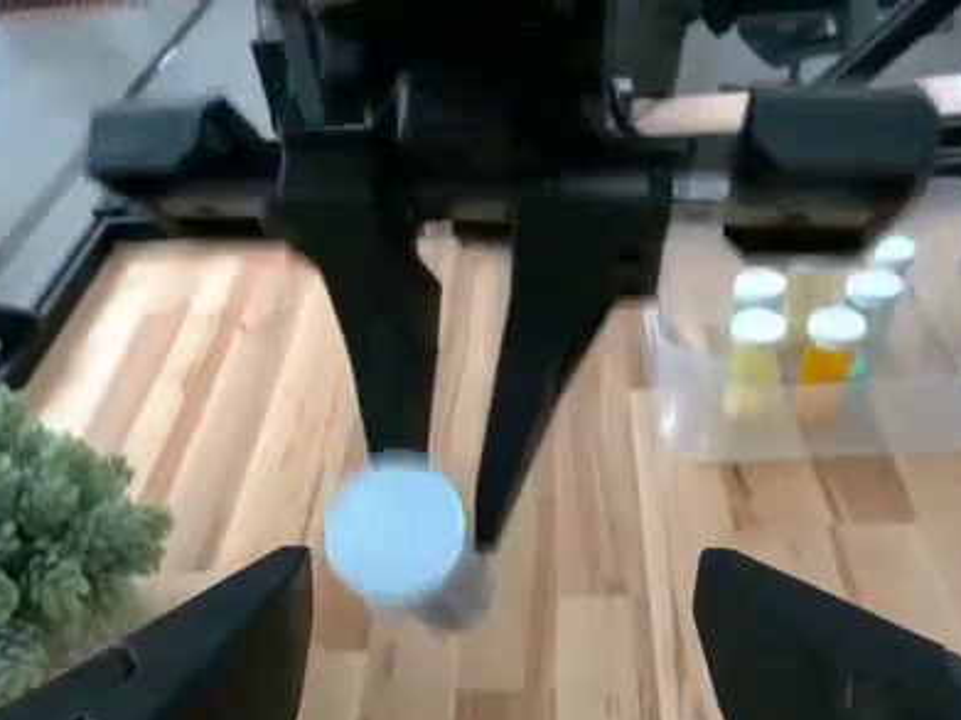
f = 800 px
1. The gripper tips — how far from the round white cap near 763,283? Use a full sentence.
Measured from the fingertips, the round white cap near 763,283 is 360 mm away.
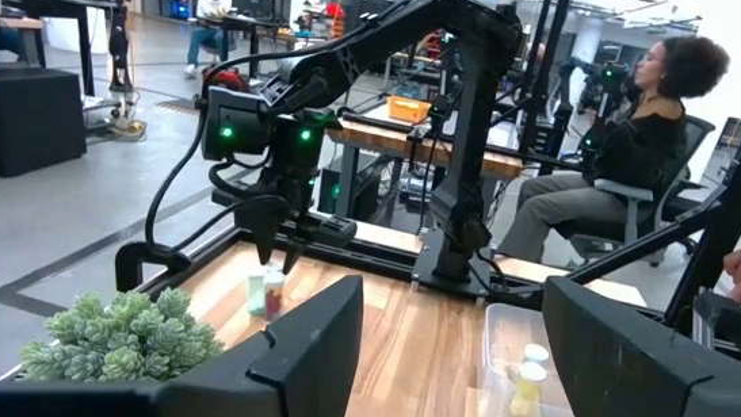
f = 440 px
2. The gripper tips — how far from the white cap near 531,371? Use a full sentence.
Measured from the fingertips, the white cap near 531,371 is 393 mm away.
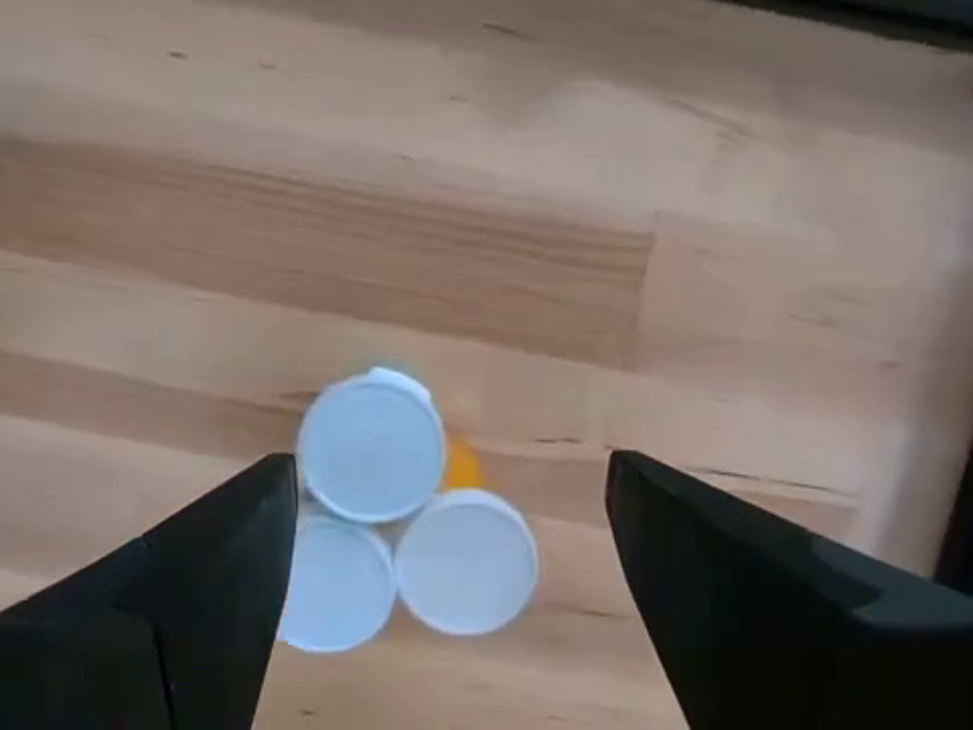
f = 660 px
3. The gripper tips — how far from the white cap near 463,554? Use a full sentence.
Measured from the fingertips, the white cap near 463,554 is 19 mm away.
